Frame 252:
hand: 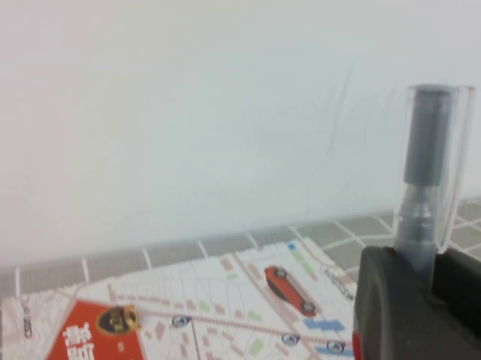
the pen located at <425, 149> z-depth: 10.9 cm.
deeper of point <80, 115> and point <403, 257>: Point <80, 115>.
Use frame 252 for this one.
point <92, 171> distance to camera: 36.2 cm.
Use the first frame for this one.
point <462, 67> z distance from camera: 44.7 cm.
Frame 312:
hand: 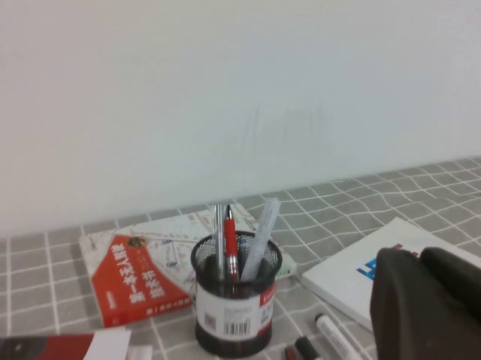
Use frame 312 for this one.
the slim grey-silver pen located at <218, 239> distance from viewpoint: 46.9 cm.
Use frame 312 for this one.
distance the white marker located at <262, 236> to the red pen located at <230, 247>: 3.5 cm.
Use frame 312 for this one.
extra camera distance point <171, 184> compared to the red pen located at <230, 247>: 25.0 cm.
